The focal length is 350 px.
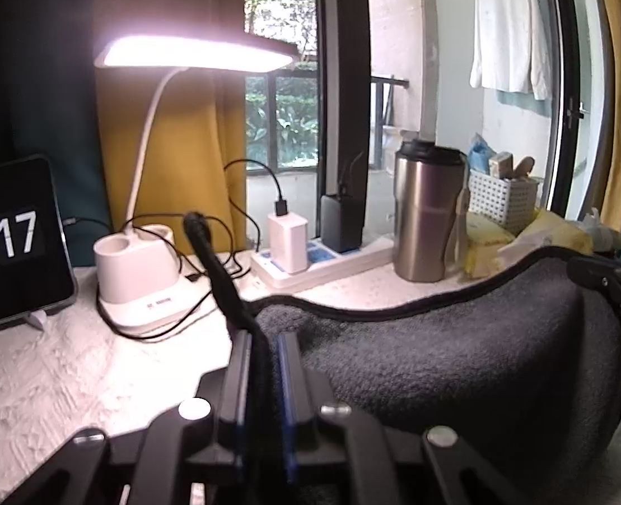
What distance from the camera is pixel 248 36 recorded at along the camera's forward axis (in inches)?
7.68

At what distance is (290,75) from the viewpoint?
188.7 centimetres

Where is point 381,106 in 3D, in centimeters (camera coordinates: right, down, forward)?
(50.6, -98.3, 215.7)

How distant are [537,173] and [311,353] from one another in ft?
6.498

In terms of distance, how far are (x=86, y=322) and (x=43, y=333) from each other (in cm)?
5.2

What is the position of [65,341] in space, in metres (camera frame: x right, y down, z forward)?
(-0.234, 0.087, 0.262)

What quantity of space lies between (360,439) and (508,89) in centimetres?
194.9

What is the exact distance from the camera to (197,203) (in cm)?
37.0

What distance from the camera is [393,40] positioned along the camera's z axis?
2.104m

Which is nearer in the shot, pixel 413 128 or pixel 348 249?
pixel 348 249

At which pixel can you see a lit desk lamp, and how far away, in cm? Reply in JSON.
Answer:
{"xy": [146, 277], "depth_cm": 33.1}

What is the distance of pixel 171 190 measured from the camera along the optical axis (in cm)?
35.0

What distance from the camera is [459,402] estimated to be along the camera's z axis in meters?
0.111

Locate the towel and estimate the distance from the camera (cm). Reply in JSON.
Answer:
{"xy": [460, 373], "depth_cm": 11.8}

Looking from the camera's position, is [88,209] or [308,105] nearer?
[88,209]

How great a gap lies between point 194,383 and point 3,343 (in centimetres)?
22.0

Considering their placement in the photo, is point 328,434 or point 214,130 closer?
point 328,434

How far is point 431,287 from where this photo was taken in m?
0.407

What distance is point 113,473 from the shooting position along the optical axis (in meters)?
0.055
